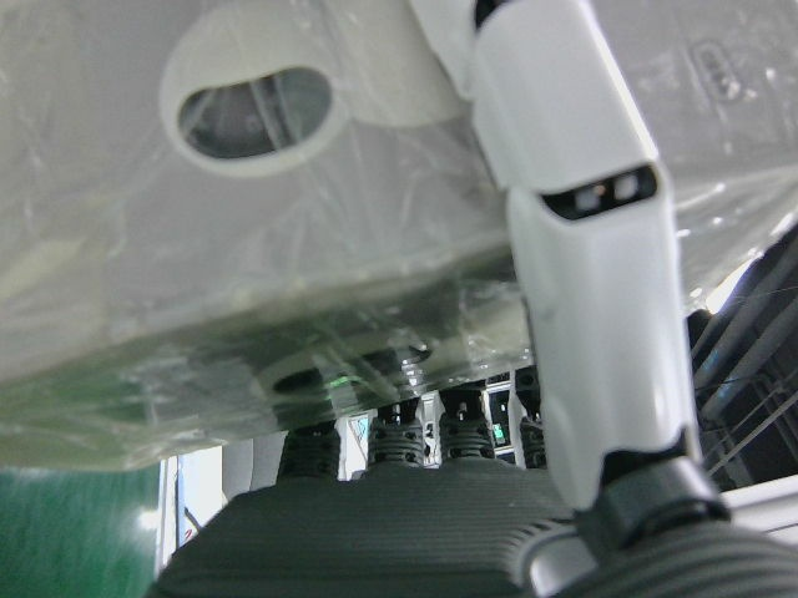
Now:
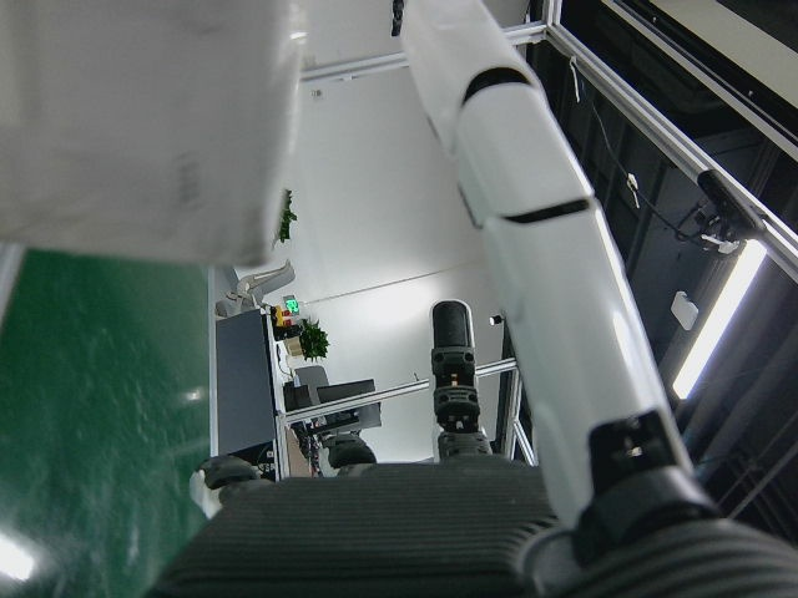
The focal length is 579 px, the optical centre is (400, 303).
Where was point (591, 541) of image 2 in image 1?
on the gripper
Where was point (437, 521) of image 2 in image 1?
on the gripper
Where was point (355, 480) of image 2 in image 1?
on the gripper
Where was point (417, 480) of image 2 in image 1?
on the gripper
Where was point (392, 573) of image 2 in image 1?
on the gripper
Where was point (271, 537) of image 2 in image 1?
on the gripper
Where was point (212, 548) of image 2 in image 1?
on the gripper
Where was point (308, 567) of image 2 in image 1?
on the gripper
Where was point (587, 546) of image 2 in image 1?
on the gripper
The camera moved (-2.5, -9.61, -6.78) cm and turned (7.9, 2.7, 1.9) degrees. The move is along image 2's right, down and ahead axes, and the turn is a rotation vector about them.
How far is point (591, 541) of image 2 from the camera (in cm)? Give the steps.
Match in image 1: it moves with the camera, so can't triangulate
Depth by eye ≈ 10.9 cm
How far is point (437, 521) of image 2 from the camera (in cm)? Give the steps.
Match in image 1: it moves with the camera, so can't triangulate
Depth by eye ≈ 11.8 cm
